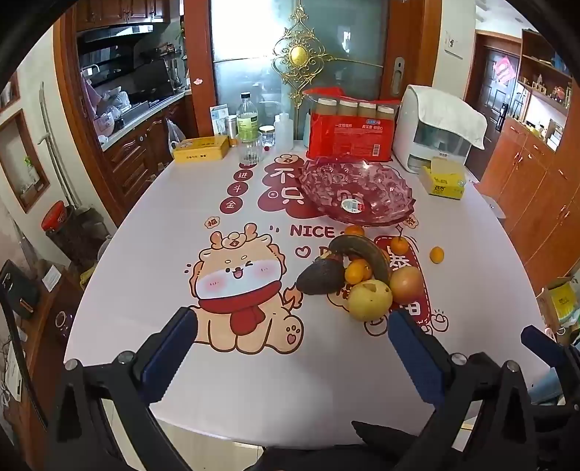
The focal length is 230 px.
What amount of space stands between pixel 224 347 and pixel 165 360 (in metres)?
0.269

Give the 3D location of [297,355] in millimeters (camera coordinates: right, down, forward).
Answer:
(12, 177, 302)

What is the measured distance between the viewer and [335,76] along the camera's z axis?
64.0 centimetres

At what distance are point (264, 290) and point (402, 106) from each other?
2.332 ft

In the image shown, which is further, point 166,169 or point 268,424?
point 166,169

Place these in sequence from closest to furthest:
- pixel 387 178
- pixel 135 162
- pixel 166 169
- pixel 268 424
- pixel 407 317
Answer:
1. pixel 407 317
2. pixel 268 424
3. pixel 387 178
4. pixel 166 169
5. pixel 135 162

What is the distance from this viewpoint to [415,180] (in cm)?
64.6

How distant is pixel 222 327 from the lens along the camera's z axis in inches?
12.93

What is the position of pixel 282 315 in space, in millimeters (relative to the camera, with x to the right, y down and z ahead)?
(-11, 128, 347)

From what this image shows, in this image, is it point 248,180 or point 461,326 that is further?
point 248,180

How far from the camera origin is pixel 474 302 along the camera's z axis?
345 millimetres

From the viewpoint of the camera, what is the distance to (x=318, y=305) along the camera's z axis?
360 millimetres

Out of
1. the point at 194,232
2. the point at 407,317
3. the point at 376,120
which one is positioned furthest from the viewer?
the point at 376,120

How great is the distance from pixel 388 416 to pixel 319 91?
76.5cm

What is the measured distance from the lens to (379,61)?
0.573 metres

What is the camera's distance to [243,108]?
0.661 m

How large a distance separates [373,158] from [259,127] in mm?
404

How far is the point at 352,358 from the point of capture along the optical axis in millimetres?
295

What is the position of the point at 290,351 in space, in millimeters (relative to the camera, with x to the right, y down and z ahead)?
(1, 172, 306)

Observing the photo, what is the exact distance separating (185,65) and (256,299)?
8.751 feet

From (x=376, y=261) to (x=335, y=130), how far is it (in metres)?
0.432

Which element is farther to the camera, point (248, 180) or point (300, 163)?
point (300, 163)

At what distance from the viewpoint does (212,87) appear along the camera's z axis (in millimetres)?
659
